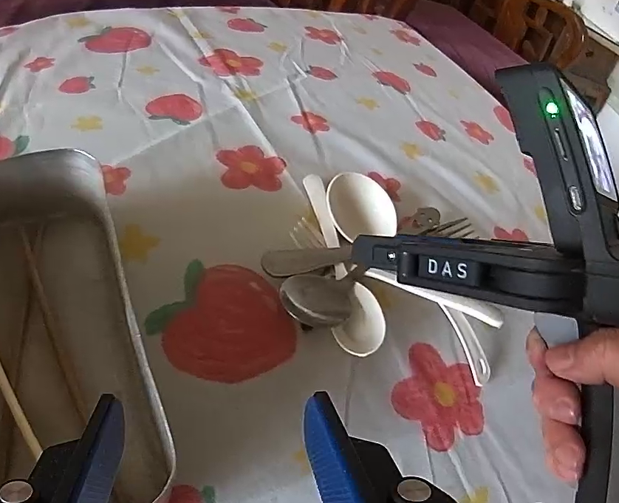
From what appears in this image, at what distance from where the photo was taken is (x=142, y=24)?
1.603 ft

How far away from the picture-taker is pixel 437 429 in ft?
0.812

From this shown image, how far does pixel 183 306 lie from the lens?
0.831ft

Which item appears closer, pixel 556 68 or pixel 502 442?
pixel 556 68

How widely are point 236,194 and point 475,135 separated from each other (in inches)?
12.60

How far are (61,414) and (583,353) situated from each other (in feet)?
0.794

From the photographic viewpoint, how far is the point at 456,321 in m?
0.305

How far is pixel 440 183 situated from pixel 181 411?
0.305 m

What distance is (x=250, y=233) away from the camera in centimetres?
30.4

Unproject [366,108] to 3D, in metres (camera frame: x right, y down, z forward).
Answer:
(0.064, -0.150, 0.463)

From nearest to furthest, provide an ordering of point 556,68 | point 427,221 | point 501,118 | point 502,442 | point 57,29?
point 556,68, point 502,442, point 427,221, point 57,29, point 501,118

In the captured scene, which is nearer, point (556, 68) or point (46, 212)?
point (556, 68)

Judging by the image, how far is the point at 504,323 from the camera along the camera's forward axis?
31.9 cm

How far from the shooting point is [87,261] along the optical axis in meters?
0.253

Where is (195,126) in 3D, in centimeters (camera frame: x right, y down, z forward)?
(-9.3, -10.7, 36.5)

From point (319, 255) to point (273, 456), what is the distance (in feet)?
0.444

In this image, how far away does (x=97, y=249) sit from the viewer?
261 millimetres

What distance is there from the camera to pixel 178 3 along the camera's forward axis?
81.8 centimetres

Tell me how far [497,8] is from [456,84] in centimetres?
100.8

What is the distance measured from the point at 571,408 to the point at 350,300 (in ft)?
0.496

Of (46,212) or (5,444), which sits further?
(46,212)

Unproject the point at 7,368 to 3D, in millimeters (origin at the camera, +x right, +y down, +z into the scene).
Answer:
(-157, 61, 195)

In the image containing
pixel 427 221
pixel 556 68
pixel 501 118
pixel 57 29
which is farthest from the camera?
pixel 501 118
